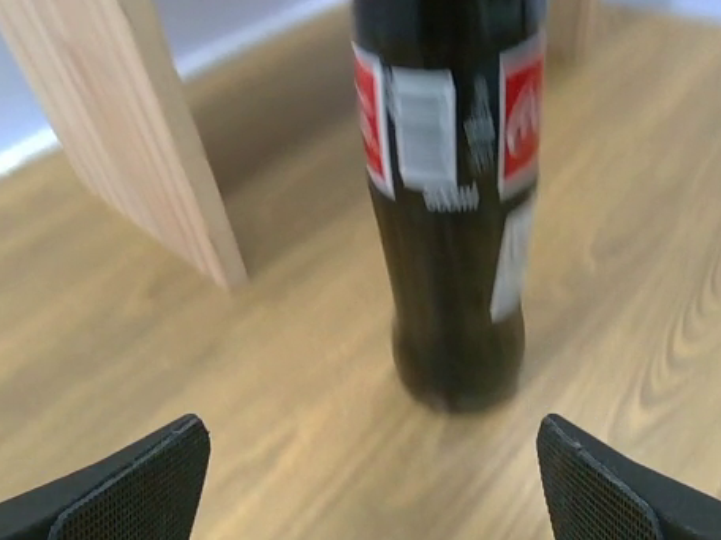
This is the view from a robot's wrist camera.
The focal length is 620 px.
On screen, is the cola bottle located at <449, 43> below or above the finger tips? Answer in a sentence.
In the image, the cola bottle located at <449, 43> is above the finger tips.

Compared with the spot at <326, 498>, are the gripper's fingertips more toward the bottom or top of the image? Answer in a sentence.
The gripper's fingertips are nearer the top of the image than the spot at <326, 498>.

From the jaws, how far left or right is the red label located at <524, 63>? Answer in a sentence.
Measured sideways from the fingers, the position of the red label located at <524, 63> is 4.5cm right.

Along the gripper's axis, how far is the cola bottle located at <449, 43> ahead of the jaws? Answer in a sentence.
Along where the gripper points, the separation between its tips and the cola bottle is 9.7cm.

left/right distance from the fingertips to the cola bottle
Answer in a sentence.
To line the gripper up with the cola bottle, it needs to move 2.2cm right.

